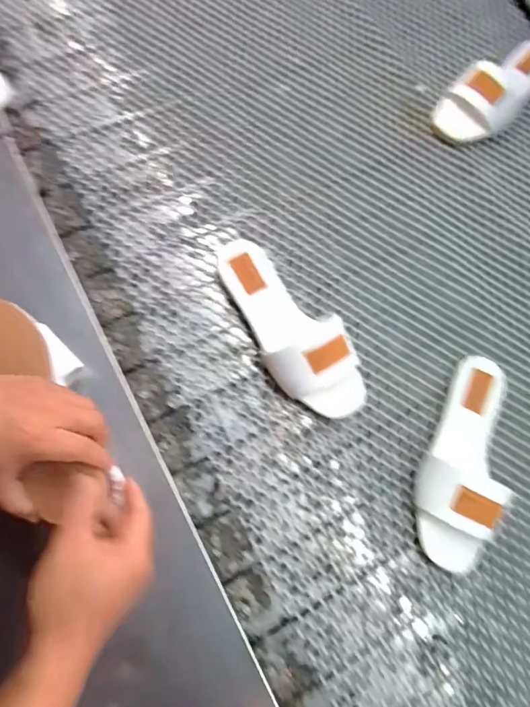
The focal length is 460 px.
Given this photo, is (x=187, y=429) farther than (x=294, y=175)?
No

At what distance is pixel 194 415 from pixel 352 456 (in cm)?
19.9

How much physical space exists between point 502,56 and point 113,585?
892mm

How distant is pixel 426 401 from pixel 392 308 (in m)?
0.131

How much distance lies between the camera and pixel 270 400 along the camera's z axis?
0.562 meters

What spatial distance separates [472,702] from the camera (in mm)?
502

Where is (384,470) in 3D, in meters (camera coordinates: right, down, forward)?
(0.146, 0.143, 0.560)

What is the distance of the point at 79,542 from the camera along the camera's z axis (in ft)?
1.123

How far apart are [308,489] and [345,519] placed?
0.057m

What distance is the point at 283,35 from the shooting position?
730 mm

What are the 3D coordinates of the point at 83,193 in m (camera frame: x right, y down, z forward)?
(-0.238, -0.209, 0.600)

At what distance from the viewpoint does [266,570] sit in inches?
20.01

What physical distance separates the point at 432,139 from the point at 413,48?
0.544ft

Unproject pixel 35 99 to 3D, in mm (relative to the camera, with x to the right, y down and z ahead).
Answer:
(-316, -349, 630)

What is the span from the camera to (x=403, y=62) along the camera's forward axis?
0.724 m

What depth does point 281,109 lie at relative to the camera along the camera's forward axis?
69.1 cm

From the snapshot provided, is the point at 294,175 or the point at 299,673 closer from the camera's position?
the point at 299,673

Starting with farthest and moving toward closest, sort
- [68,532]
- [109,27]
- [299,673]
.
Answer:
[109,27]
[299,673]
[68,532]

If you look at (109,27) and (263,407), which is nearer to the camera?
(263,407)

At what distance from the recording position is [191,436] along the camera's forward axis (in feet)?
1.769

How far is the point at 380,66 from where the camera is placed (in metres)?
0.720

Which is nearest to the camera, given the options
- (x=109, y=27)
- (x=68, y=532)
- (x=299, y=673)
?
(x=68, y=532)

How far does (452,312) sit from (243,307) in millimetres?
289
